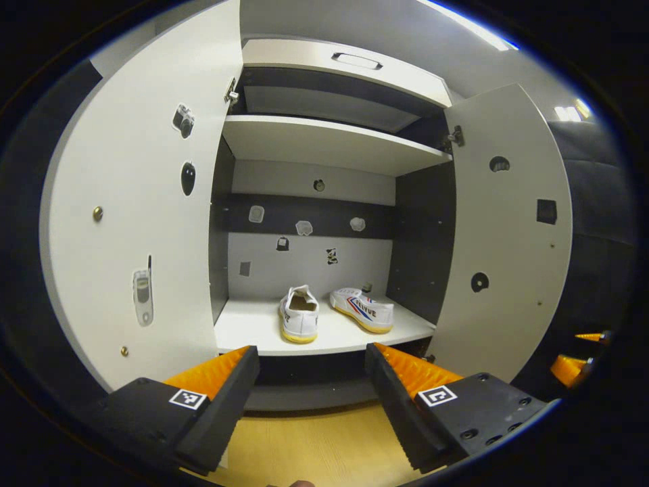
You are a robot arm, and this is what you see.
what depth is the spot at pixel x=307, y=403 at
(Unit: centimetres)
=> 34.6 centimetres.
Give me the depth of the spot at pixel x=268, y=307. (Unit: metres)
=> 0.503 metres.
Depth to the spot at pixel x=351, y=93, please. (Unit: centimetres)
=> 40.6 centimetres.
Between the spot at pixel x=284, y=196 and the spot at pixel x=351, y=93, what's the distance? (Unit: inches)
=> 14.4 inches.
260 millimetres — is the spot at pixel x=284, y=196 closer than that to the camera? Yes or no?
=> No.
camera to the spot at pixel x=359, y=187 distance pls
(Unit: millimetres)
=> 627 millimetres.
